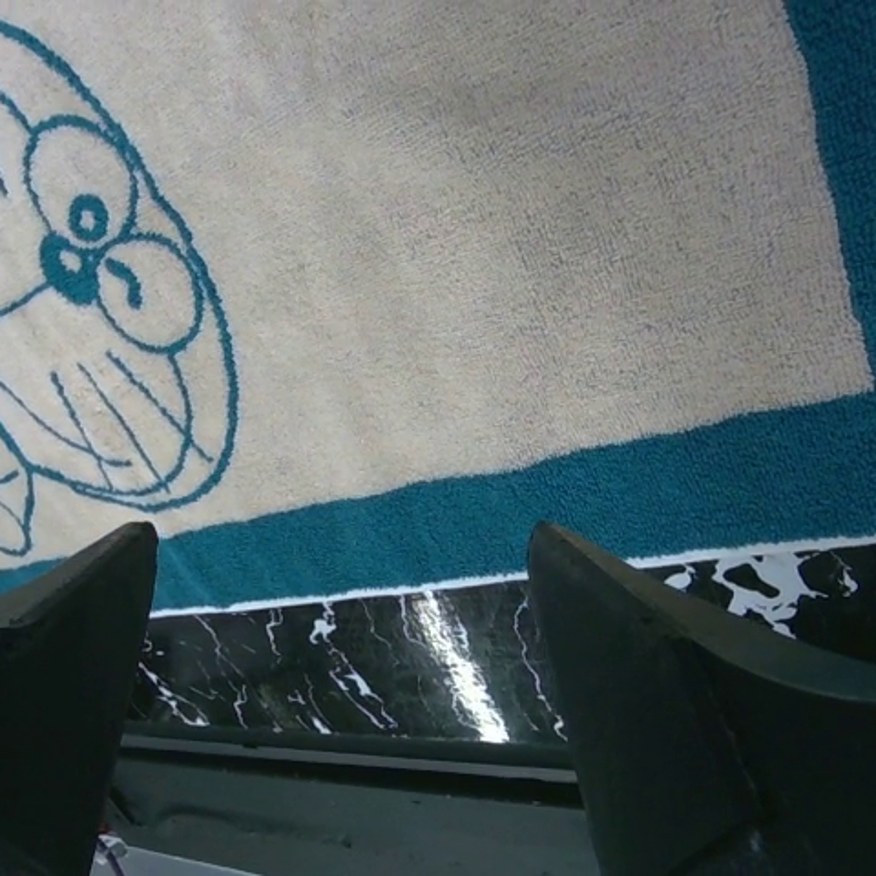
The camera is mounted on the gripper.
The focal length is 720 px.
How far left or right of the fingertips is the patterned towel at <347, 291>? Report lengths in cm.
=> right by 0.2 cm
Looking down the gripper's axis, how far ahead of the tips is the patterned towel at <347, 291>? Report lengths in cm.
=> about 11.5 cm
